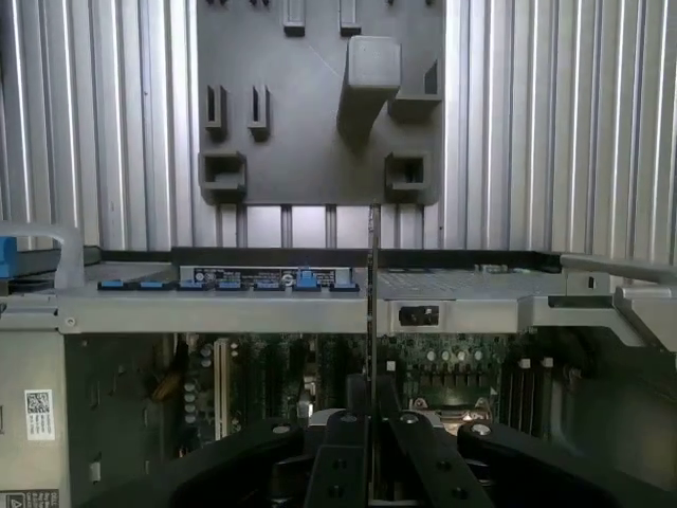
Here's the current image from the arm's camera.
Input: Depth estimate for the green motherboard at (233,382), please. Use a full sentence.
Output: In camera coordinates, the green motherboard at (233,382) has a depth of 354 mm.
